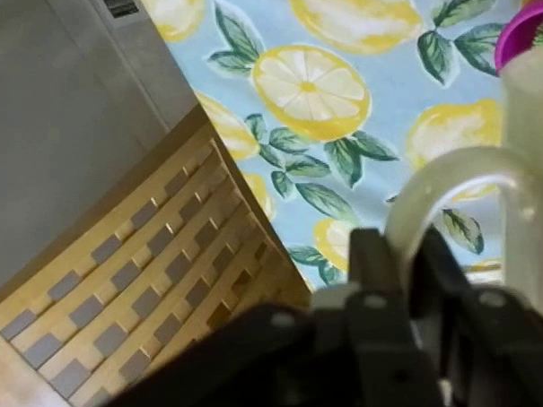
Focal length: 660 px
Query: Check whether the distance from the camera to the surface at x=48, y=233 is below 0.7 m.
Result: nope
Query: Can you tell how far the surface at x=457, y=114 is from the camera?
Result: 0.386 m
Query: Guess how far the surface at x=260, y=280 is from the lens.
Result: 1.095 m
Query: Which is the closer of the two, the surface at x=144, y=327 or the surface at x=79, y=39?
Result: the surface at x=144, y=327
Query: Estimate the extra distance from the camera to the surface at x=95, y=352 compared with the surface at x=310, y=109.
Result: 0.413 m
